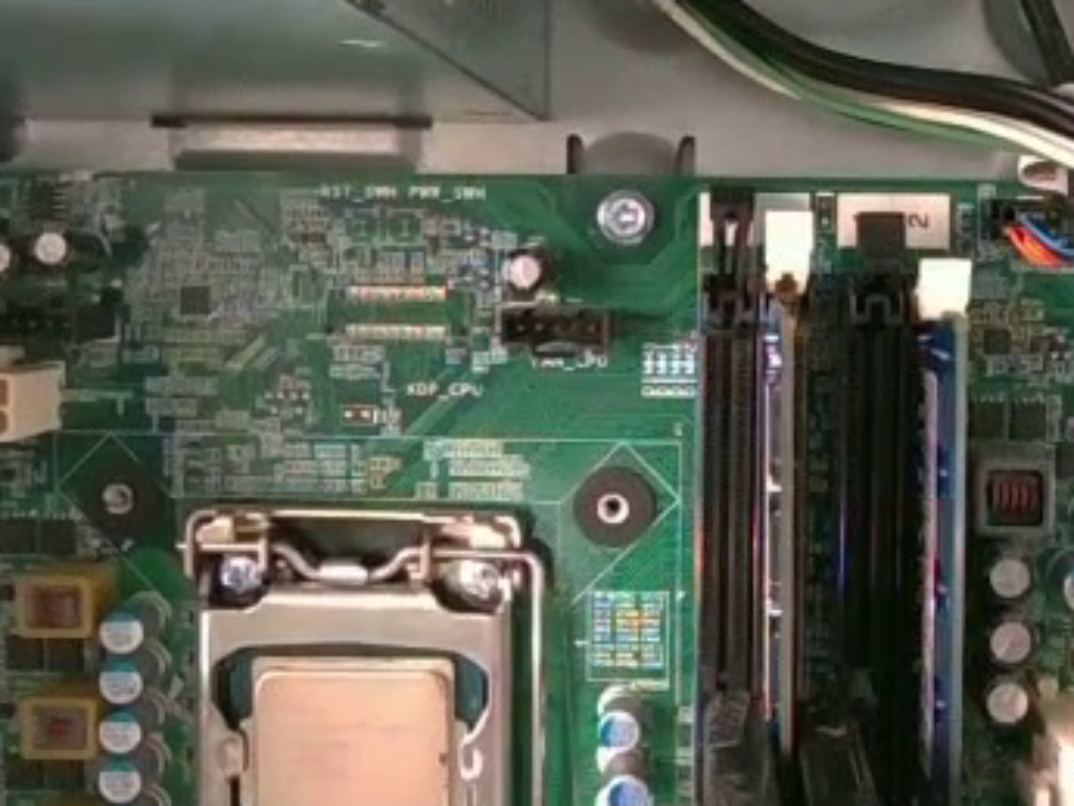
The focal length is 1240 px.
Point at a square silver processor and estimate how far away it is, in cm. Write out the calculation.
Position in the image: (347, 791)
Edge pixels: (247, 767), (452, 767)
Apparent size = 452 - 247 = 205 px
True size ≈ 3.0 cm
Depth = focal length · true size / apparent size = 1240 · 3.0 / 205 = 18.1 cm
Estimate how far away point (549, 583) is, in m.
0.184
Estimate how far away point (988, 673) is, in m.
0.175
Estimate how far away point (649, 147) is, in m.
0.192
